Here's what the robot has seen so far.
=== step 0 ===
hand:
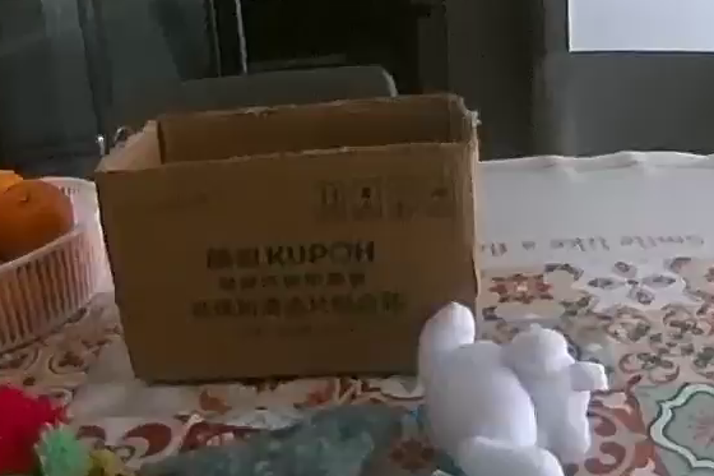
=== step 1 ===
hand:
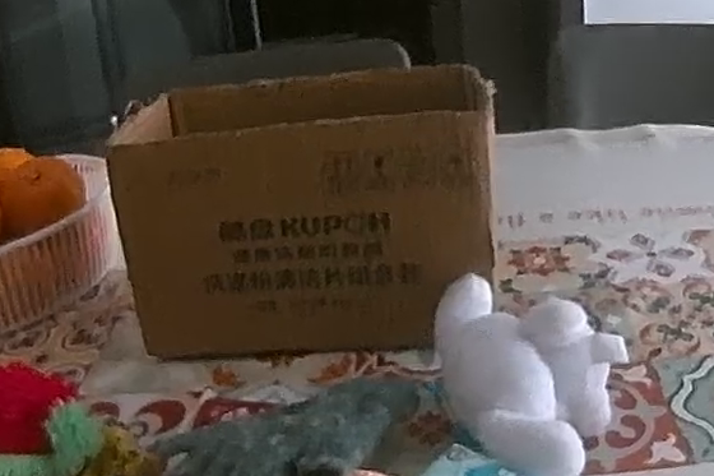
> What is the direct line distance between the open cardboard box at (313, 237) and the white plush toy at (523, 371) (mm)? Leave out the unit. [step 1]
154
